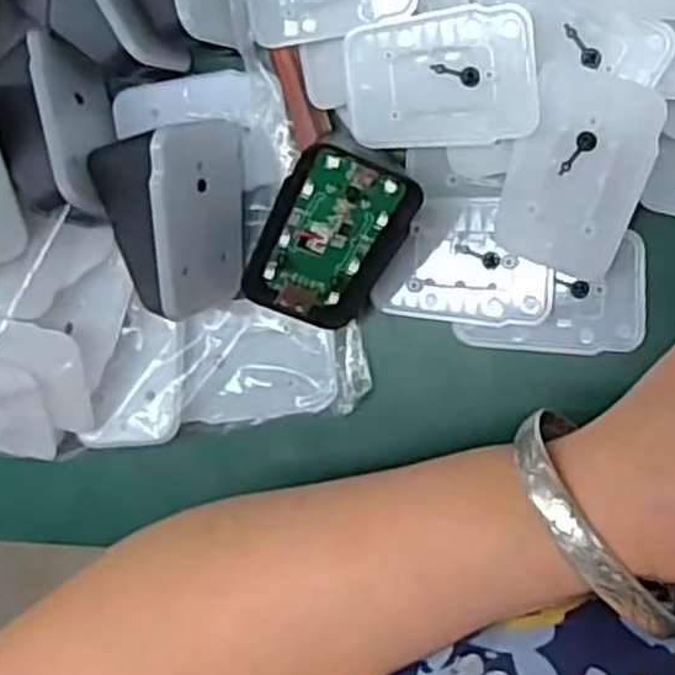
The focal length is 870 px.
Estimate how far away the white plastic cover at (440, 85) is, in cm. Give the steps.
Edge pixels: (345, 76), (537, 76)
Physical size ≈ 6.6 cm
Apparent size = 537 − 345 = 192 px
Distance from the camera = focal length × physical size ÷ apparent size = 870 × 6.6 ÷ 192 = 29.9 cm
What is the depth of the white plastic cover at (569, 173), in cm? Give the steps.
Edge pixels: (611, 74), (540, 265)
Physical size ≈ 7.0 cm
Apparent size = √((611 − 540)² + (265 − 74)²) = 204 px
Distance from the camera = focal length × physical size ÷ apparent size = 870 × 7.0 ÷ 204 = 29.9 cm
